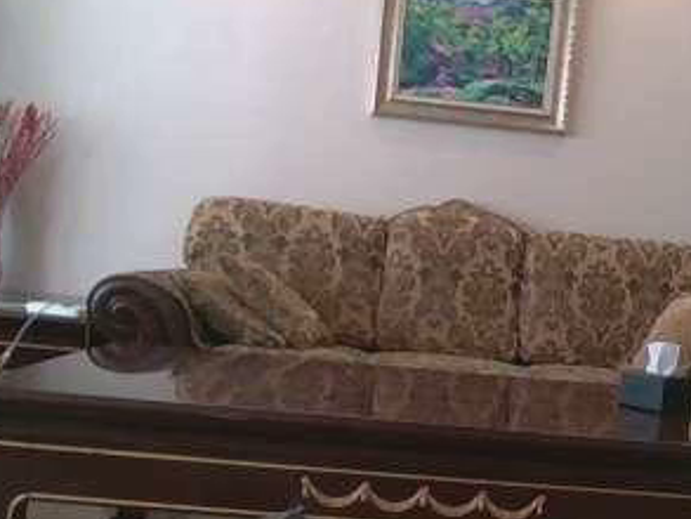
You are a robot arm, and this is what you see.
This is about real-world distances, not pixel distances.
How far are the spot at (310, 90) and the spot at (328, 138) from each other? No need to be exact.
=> It's about 8 inches.
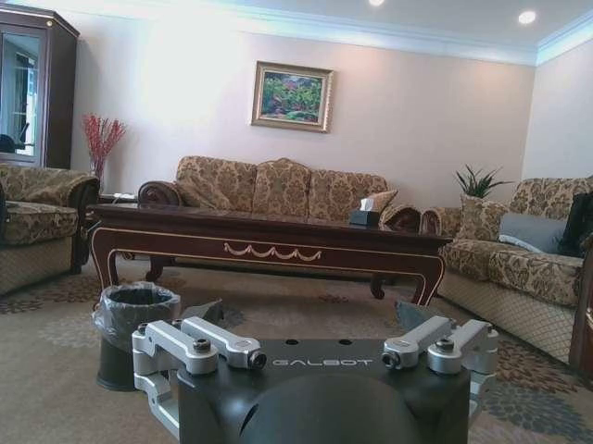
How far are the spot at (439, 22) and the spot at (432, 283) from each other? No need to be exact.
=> It's about 121 inches.
